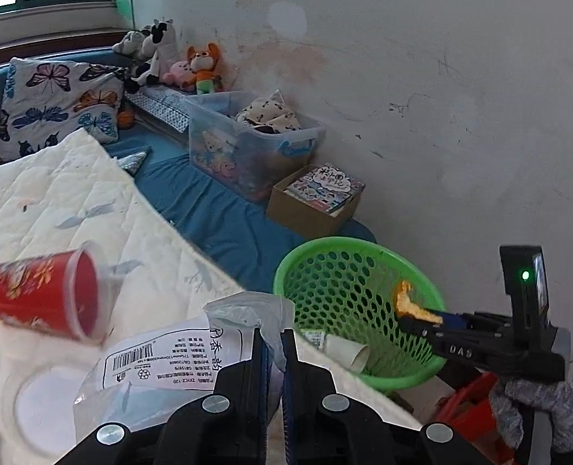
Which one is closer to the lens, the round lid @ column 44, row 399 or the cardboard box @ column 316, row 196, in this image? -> The closer one is the round lid.
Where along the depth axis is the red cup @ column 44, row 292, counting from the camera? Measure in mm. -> It's roughly 214 millimetres from the lens.
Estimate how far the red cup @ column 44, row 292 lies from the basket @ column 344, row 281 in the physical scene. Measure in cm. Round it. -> Approximately 48 centimetres.
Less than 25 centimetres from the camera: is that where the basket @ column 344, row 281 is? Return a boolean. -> False
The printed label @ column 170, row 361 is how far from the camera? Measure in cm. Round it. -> I'd estimate 13 centimetres.
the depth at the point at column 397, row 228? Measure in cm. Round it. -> Approximately 109 centimetres.
